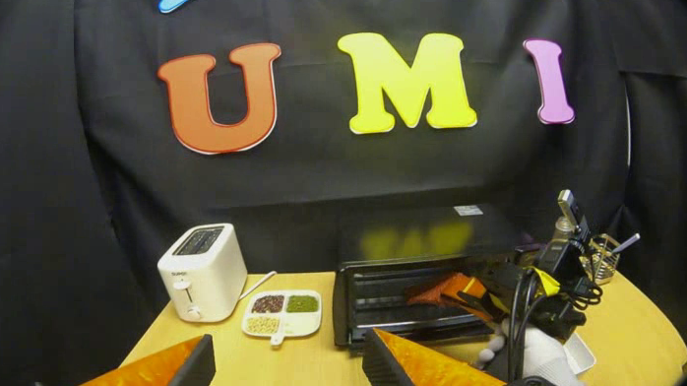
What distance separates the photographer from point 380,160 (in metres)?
0.762

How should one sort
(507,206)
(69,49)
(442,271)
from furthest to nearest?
(507,206), (69,49), (442,271)

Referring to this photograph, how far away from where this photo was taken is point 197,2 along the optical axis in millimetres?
607

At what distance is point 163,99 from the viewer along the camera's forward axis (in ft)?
2.161

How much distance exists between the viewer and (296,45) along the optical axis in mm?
681

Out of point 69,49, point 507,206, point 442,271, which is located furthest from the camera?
point 507,206

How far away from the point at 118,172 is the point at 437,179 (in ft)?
2.735

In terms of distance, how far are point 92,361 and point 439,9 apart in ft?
4.594

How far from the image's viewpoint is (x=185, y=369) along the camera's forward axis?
3.65 inches

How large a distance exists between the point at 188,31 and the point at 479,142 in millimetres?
811

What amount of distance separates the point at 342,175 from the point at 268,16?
0.495 m

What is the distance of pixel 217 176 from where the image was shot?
2.381 ft

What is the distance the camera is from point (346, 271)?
419 millimetres

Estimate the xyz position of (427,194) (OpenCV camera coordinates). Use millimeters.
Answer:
(216, 3, 783)

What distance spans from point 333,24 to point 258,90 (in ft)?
0.882

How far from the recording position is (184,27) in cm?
62.0

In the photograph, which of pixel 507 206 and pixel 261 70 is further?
pixel 507 206

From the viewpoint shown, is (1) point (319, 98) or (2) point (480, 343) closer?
(2) point (480, 343)

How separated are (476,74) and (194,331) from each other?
0.948 metres

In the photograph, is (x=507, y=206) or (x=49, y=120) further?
(x=507, y=206)

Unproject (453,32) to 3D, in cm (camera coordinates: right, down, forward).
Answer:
(31.1, -47.9, 70.4)

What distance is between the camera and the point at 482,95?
0.746 metres

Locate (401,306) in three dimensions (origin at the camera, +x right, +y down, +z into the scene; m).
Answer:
(0.108, 0.225, 0.519)
